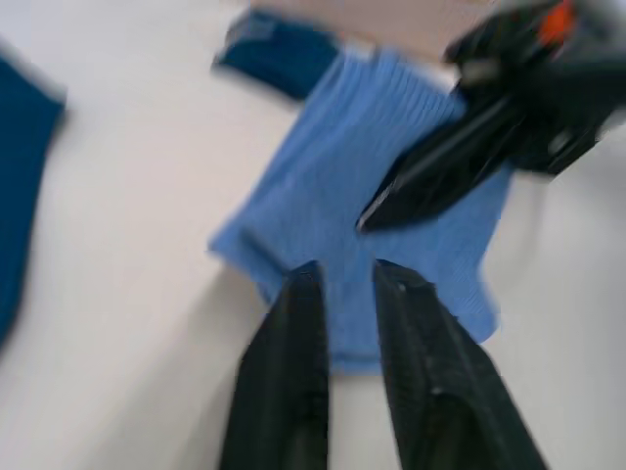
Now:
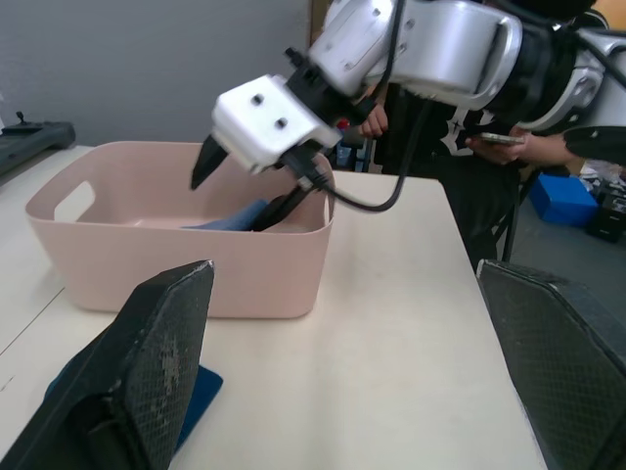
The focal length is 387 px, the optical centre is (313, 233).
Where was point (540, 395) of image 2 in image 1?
on the gripper
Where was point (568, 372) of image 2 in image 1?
on the gripper
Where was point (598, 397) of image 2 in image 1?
on the gripper
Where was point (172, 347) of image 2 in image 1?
on the gripper
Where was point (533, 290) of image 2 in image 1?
on the gripper
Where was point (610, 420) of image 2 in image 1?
on the gripper
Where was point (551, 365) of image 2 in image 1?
on the gripper
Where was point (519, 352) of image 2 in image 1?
on the gripper
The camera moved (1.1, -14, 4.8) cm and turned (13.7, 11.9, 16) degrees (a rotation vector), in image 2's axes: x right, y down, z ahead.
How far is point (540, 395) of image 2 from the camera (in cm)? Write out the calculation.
Match in image 1: it moves with the camera, so can't triangulate
Estimated depth ≈ 7.4 cm
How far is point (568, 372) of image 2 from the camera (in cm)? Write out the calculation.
Match in image 1: it moves with the camera, so can't triangulate
Estimated depth ≈ 6.6 cm
